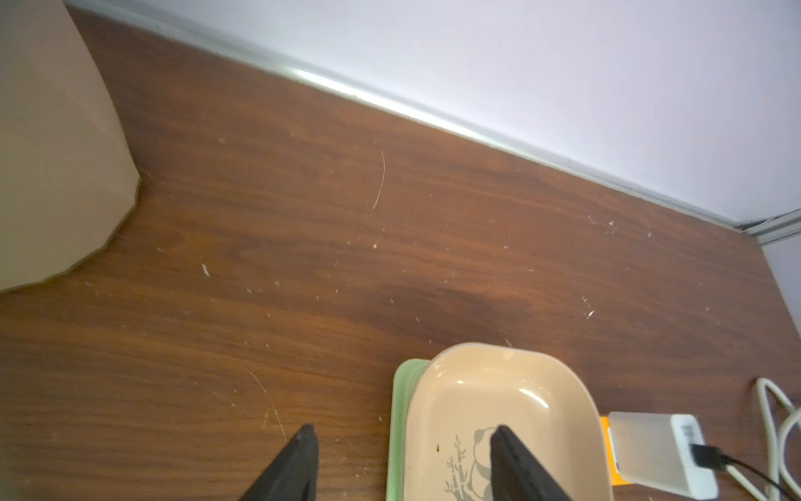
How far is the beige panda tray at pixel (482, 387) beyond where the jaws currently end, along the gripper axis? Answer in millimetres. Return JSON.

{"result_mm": 92}

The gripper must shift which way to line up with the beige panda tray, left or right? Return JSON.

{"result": "right"}

